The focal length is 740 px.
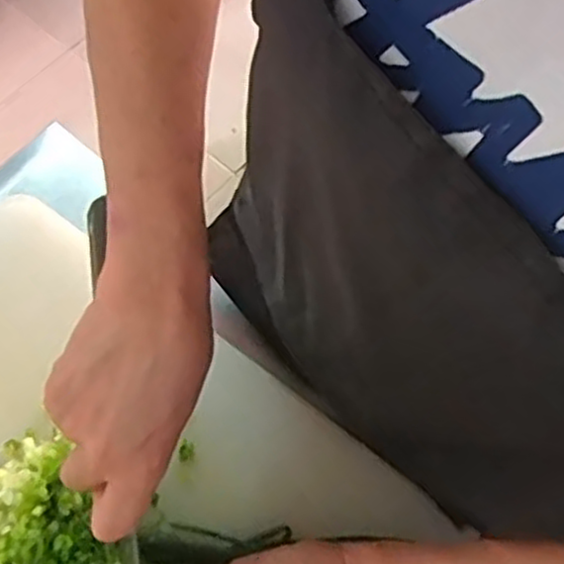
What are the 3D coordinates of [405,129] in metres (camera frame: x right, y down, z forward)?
(0.030, -0.038, 0.180)

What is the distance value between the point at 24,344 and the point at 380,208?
15.15 inches

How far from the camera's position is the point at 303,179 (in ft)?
0.767

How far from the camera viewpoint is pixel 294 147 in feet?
0.730

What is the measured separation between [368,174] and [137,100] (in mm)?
175

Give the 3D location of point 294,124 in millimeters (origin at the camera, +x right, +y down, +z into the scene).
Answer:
(3, -46, 212)

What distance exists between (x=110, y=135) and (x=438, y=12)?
0.216m

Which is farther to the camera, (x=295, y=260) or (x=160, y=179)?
(x=160, y=179)

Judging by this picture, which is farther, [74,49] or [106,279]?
[74,49]

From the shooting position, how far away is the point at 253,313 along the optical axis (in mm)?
521

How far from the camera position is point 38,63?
5.087 feet

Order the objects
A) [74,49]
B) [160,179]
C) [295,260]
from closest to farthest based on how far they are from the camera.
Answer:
[295,260] → [160,179] → [74,49]

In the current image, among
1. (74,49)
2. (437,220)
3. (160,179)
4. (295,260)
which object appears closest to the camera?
(437,220)

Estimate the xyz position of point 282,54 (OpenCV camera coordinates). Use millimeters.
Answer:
(0, -60, 193)

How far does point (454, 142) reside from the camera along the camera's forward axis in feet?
0.571

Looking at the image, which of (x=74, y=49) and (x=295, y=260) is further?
(x=74, y=49)

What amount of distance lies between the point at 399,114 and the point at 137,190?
19.3cm

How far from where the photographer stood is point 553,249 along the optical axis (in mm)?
170

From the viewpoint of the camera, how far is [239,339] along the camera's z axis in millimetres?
517

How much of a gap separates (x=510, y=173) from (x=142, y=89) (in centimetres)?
21.5

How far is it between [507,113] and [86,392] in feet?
0.831

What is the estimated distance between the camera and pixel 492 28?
16.0 centimetres

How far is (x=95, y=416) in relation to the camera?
0.351 m
